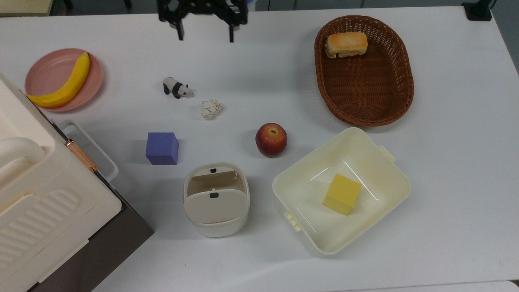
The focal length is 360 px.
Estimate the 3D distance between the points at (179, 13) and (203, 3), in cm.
4.7
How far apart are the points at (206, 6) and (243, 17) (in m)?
0.065
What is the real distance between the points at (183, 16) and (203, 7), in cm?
3.7
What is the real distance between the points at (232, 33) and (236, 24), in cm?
2.1
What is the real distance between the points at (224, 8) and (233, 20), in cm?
2.4
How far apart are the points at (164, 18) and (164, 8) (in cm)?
2.0
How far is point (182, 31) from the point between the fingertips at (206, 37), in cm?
4.4
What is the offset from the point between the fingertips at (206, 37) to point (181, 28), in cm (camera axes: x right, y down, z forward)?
-4.2, -0.8, -2.0
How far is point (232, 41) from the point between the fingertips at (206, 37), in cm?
4.9
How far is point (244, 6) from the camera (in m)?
0.588
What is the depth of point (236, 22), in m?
0.621
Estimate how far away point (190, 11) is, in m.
0.592
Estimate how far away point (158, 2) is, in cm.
58.3
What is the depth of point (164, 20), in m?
0.616
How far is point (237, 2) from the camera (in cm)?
57.8
